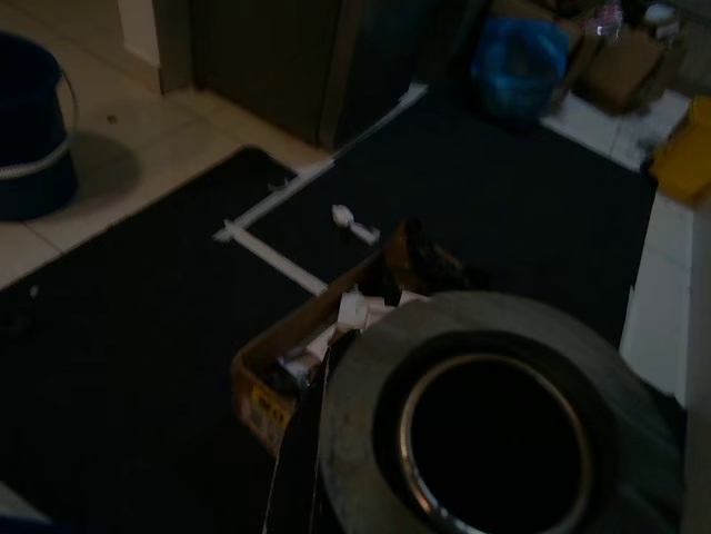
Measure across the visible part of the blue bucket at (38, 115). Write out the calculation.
Physical size ≈ 30.3 cm
Endpoints: (38, 46), (38, 216)
Size in pixels = 216 − 46 = 170 px
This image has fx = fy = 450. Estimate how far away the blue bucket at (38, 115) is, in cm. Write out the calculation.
Distance = focal length × physical size / size in pixels = 450 × 30.3 / 170 = 80.2 cm
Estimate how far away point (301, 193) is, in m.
1.03
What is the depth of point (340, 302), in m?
0.72
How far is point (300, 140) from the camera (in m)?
1.17
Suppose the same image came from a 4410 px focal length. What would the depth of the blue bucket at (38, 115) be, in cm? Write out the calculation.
Distance = focal length × physical size / size in pixels = 4410 × 30.3 / 170 = 786.0 cm
